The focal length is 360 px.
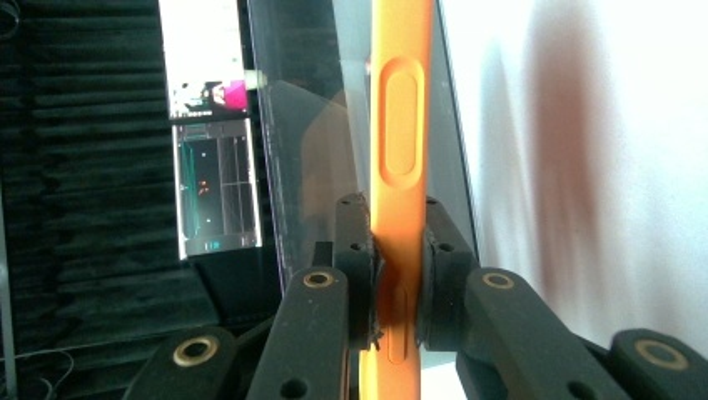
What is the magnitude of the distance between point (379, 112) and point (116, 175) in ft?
7.65

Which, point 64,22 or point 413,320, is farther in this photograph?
point 64,22

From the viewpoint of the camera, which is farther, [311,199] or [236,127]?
[236,127]

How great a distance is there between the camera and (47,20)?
2.04 meters

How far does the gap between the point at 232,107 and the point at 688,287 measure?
1.78 m

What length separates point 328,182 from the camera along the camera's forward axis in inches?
6.58

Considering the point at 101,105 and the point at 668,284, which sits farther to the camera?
the point at 101,105

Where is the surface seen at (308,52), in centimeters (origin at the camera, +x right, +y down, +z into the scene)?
(-2.2, -7.0, 17.0)

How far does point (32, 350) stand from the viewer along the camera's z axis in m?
1.88

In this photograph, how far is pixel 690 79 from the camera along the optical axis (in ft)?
0.28

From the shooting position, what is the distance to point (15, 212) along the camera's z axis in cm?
192.7

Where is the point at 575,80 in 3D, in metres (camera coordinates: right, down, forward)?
(0.072, -0.039, 0.116)

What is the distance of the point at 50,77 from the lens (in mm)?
2011

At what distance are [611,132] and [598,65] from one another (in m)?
0.02

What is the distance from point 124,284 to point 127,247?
19.9cm

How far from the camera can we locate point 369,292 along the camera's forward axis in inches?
3.09

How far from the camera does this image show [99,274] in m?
1.95

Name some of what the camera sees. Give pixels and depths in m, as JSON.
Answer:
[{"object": "case", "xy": [401, 125], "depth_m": 0.083}]
